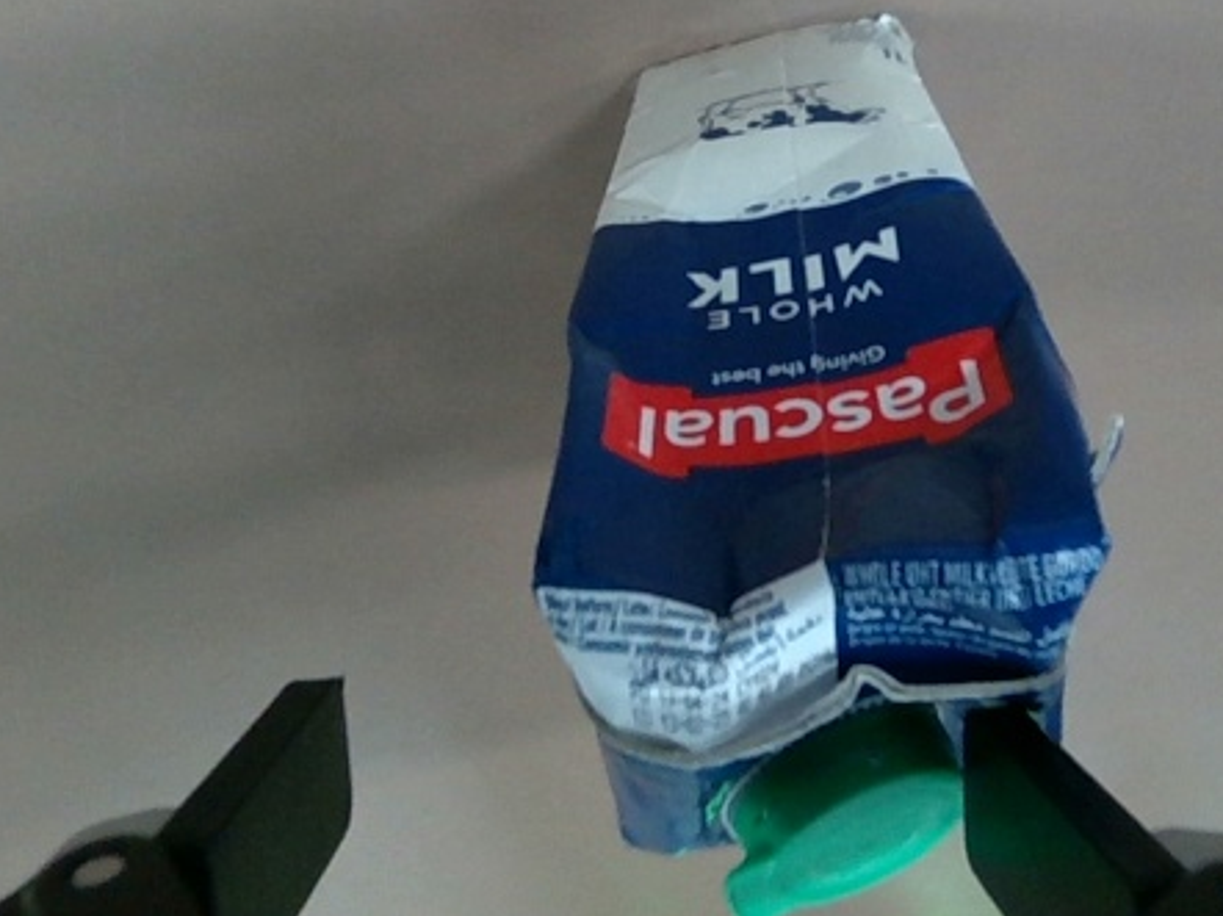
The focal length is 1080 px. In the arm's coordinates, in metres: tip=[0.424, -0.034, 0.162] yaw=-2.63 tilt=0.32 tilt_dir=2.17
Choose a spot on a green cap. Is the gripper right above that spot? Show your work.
Green cap: at (834, 820)
Going straight down, the gripper lands at: (664, 693)
Gap right in the image ≈ 0.021 m
Gap up in the image ≈ 0.017 m, after correcting for the viewing angle (in raw pixels, the point is below the landing spot)
Image right, in the arm's axes = (cos(yaw), sin(yaw)) = (cos(-2.63), sin(-2.63)) = (-0.872, -0.490)
Image up, in the arm's axes = (-sin(yaw), cos(yaw)) = (0.490, -0.872)
Move = gap right × image right + gap up × image up = 0.021 × (-0.872, -0.490) + 0.017 × (0.490, -0.872) = (-0.010, -0.025) m
Goal = tip + move = (0.424, -0.034) + (-0.010, -0.025) = (0.414, -0.059) m
Length of the move = √((-0.010)² + (-0.025)²) = 0.027 m
Lined up (within 0.02 m)? 0.027 ≥ 0.02, so no
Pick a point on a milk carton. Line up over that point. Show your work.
Milk carton: at (812, 524)
Going straight down, the gripper lands at: (664, 693)
Gap right in the image ≈ 0.018 m
Gap up in the image ≈ 0.052 m
Image right, in the arm's axes = (cos(yaw), sin(yaw)) = (cos(-2.63), sin(-2.63)) = (-0.872, -0.490)
Image up, in the arm's axes = (-sin(yaw), cos(yaw)) = (0.490, -0.872)
Move = gap right × image right + gap up × image up = 0.018 × (-0.872, -0.490) + 0.052 × (0.490, -0.872) = (0.010, -0.054) m
Goal = tip + move = (0.424, -0.034) + (0.010, -0.054) = (0.434, -0.088) m
Length of the move = √(0.010² + (-0.054)²) = 0.055 m
Already lined up (within 0.02 m)? 0.055 ≥ 0.02, so no
